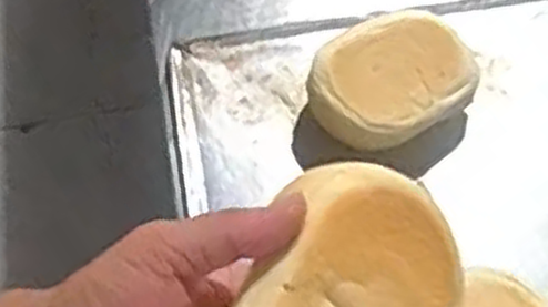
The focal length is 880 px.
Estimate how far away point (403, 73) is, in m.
0.596
